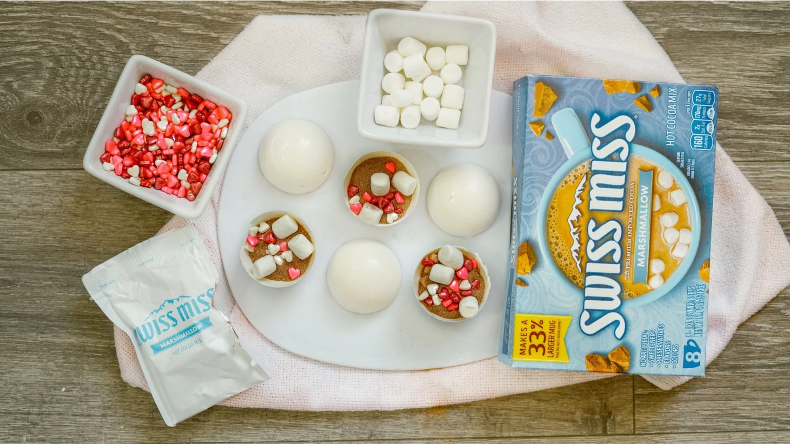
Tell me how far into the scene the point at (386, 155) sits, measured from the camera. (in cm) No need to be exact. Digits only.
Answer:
48
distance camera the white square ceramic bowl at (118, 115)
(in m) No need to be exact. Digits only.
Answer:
0.46
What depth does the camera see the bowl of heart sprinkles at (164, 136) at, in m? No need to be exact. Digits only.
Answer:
0.46
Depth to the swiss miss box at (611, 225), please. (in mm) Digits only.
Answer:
455
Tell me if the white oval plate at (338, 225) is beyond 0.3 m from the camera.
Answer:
yes
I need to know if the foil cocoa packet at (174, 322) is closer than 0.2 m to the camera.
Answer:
no
